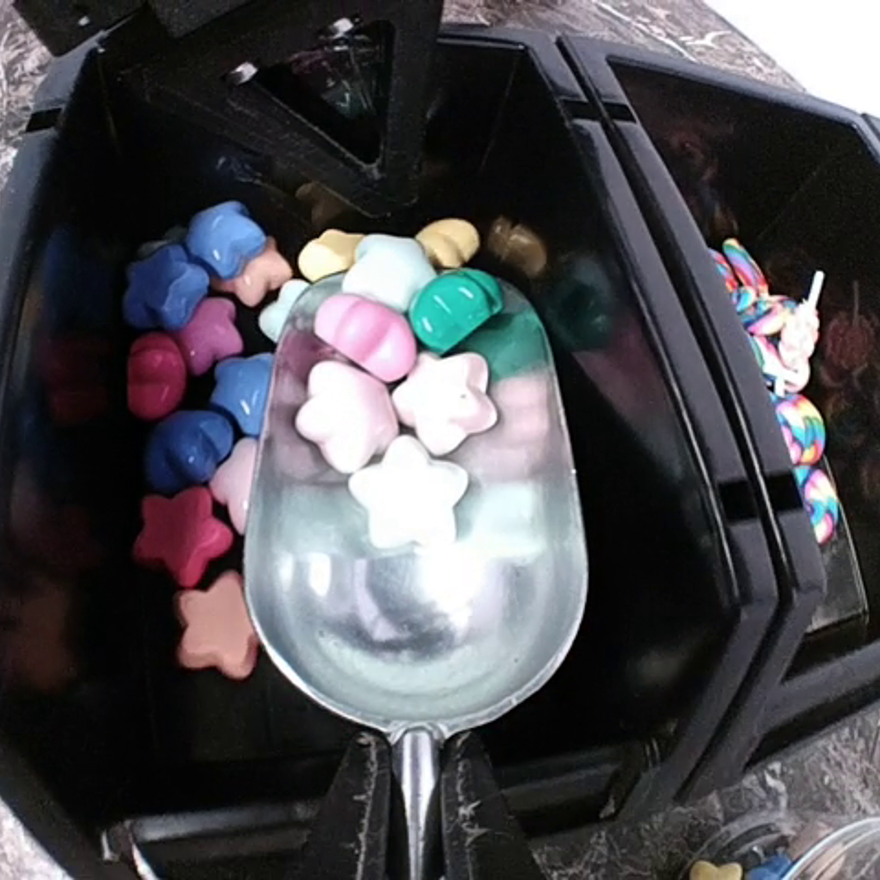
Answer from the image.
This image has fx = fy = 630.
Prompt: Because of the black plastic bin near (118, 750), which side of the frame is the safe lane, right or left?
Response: right

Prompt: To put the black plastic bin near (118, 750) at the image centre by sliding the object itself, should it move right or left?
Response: right

